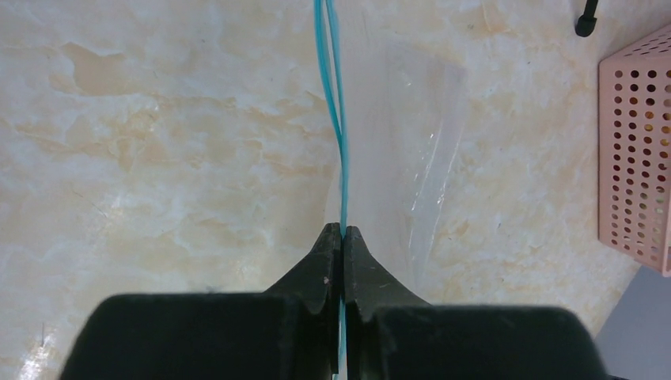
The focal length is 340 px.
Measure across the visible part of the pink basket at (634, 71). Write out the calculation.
Physical size ≈ 27.6 cm
Opposite edges: (634, 43), (634, 259)
Size in the image = 259 - 43 = 216 px
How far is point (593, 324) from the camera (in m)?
0.57
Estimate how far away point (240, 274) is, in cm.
28.8
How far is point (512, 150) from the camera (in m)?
0.38
